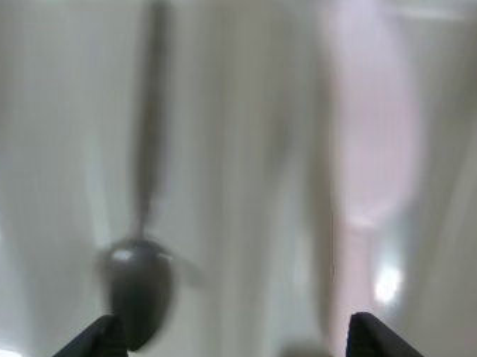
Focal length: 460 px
The distance separating the small spoon at (137, 291) from the fingertips is 4.0in.
To point right at the white utensil at (366, 133), the image-frame shift for the gripper is up.
For alignment with the white utensil at (366, 133), the direction of travel is right.
The axial distance from the jaws to the white utensil at (366, 133) is 1.6in.
